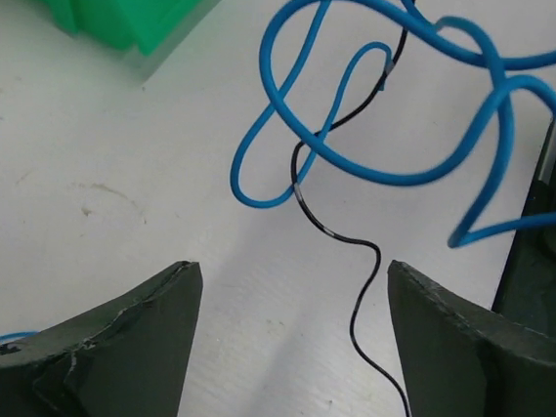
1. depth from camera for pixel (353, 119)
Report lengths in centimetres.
roughly 29.9 cm
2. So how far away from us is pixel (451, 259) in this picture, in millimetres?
roughly 277 mm
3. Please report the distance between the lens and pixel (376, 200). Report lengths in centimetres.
roughly 27.8 cm
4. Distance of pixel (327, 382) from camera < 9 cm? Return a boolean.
false
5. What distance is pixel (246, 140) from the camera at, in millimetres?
roughly 269 mm
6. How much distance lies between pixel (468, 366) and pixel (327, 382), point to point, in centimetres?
roughly 16.0 cm
